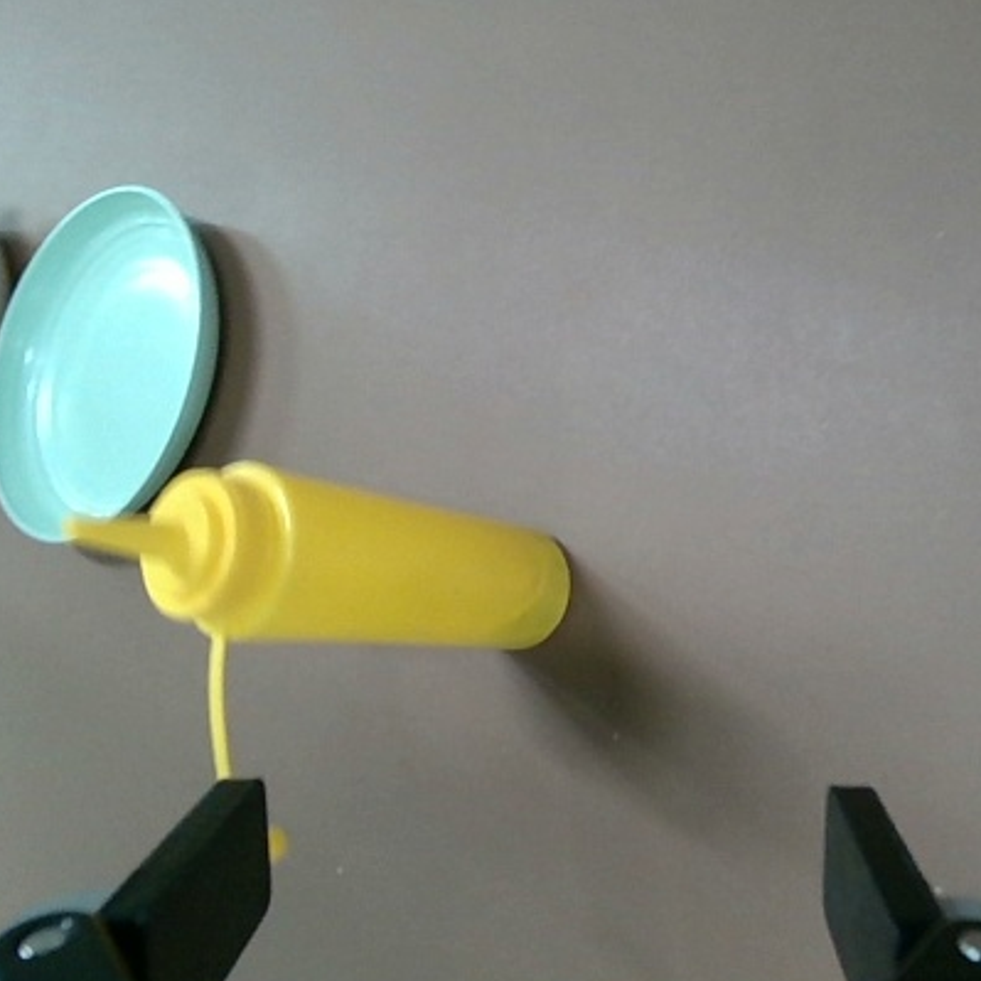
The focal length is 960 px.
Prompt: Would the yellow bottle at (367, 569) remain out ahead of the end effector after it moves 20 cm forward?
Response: No

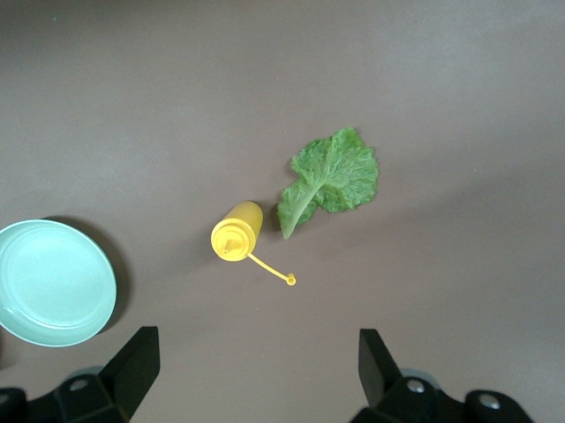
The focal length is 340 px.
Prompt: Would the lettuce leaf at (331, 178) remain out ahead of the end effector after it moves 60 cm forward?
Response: No

